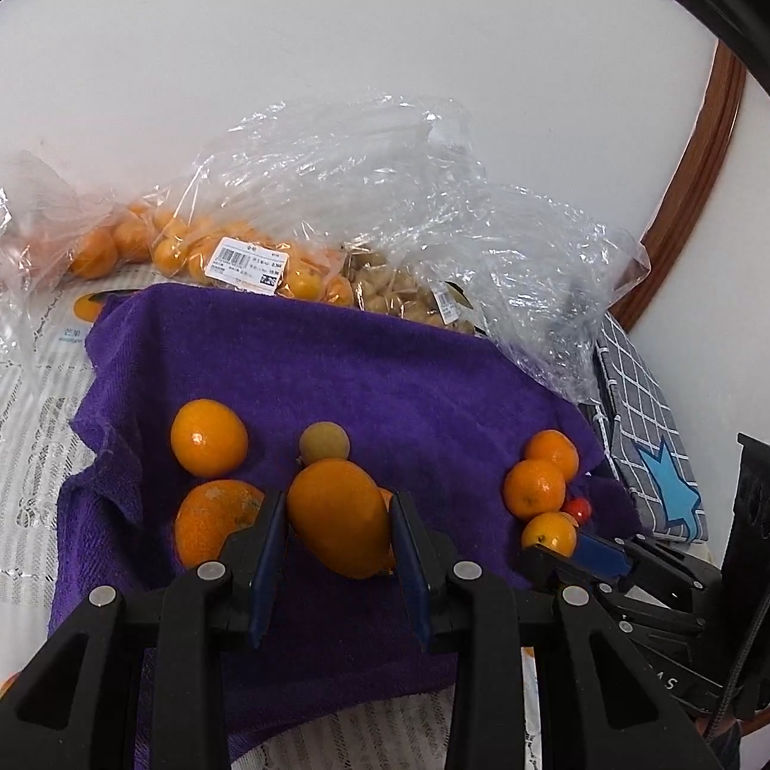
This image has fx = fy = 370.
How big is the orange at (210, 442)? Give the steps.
Actual size ≈ 3.4 cm
Edge pixels: (187, 403), (228, 472)
Size in pixels = √((228 − 187)² + (472 − 403)²) = 80 px
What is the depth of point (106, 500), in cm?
10.3
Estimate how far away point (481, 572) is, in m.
0.075
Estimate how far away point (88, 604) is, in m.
0.059
